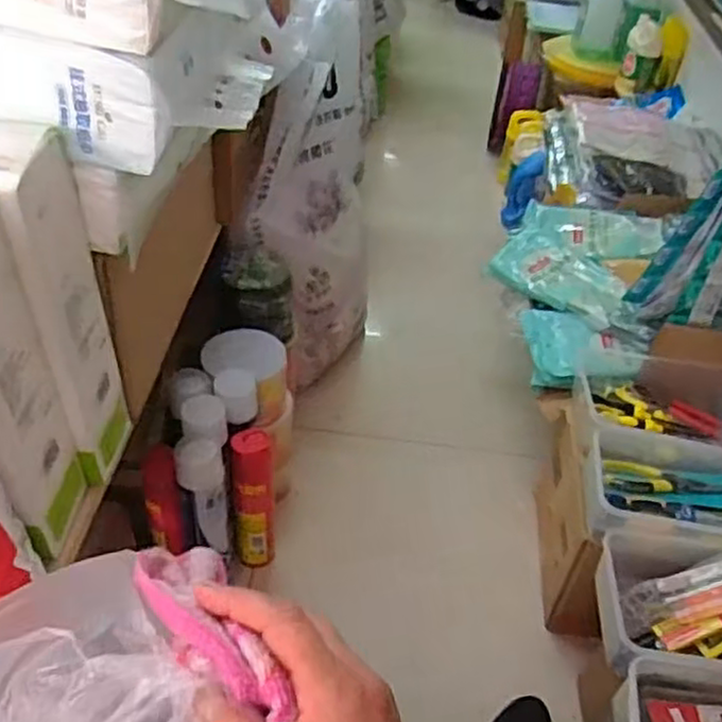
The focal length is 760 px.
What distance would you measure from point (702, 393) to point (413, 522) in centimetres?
53.1

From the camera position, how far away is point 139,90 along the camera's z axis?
580 mm

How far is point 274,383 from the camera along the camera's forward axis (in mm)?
1217

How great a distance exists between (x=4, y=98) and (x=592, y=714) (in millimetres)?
1037

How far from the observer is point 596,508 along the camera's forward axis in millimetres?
1021

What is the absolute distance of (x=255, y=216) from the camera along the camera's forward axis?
1282mm

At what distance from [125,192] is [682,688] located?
763mm

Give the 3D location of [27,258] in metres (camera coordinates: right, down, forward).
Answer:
(-0.247, -0.074, 0.574)

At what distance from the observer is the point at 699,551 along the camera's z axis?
98.4 centimetres

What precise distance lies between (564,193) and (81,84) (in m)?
1.159

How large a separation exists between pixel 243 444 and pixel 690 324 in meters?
0.720

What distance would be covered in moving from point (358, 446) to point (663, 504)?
1.800 ft

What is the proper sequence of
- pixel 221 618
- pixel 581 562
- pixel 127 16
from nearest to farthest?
pixel 221 618 → pixel 127 16 → pixel 581 562

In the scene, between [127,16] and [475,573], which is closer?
[127,16]

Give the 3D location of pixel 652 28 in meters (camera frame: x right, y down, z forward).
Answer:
(0.815, -0.917, 2.149)

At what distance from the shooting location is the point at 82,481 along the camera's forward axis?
72.6cm

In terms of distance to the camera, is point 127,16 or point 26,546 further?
point 26,546

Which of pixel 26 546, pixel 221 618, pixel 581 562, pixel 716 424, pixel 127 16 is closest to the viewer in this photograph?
pixel 221 618

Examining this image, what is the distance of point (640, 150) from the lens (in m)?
1.642

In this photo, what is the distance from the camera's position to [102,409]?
2.408 ft

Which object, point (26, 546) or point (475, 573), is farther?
point (475, 573)

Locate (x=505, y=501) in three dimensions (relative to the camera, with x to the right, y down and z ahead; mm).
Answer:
(261, 256, 1332)

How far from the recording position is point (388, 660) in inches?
48.28
